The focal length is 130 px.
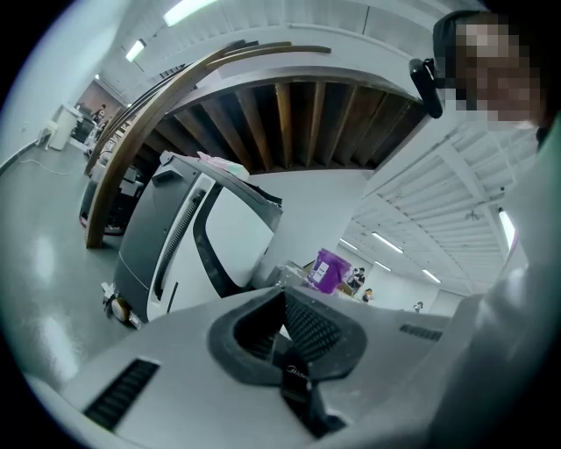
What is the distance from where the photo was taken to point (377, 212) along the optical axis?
281.7cm

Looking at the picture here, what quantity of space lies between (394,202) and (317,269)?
2.701 meters

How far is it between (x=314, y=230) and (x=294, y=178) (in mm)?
770

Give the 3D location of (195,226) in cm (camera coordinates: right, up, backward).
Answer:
(-32.2, -1.6, -44.4)

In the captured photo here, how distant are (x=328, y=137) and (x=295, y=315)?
5.227 ft

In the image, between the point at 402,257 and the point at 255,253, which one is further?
the point at 402,257

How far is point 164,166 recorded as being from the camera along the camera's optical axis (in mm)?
440

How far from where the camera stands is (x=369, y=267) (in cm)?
507.2

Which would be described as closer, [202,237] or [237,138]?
[202,237]

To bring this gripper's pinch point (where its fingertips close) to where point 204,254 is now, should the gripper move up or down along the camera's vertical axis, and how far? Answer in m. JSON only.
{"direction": "down", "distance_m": 0.068}

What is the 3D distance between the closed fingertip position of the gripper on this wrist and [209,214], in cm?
45.1

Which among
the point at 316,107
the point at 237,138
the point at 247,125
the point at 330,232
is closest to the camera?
the point at 316,107

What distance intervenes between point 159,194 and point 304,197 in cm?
158.1

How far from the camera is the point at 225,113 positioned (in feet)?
3.003

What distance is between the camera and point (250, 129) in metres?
1.051

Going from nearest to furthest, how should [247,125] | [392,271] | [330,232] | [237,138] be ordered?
[247,125] → [237,138] → [330,232] → [392,271]

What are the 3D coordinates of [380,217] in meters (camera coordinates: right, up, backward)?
(2.489, 0.138, -2.866)

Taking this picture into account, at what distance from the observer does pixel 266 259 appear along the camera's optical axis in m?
1.705

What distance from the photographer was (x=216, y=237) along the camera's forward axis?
18.37 inches

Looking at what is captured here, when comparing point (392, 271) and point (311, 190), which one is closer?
point (311, 190)

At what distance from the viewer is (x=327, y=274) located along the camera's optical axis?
0.517 meters

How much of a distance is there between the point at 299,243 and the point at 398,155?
63.66 inches

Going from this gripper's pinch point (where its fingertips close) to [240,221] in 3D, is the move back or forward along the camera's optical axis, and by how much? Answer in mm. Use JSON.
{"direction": "forward", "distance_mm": 378}

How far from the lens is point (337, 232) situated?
5.589 feet

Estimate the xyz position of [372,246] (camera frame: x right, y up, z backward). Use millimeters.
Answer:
(3400, -914, -4370)

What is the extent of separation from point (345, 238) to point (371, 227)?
1.470 meters

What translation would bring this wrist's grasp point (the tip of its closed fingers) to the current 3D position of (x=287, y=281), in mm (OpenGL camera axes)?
(11, -138, -302)
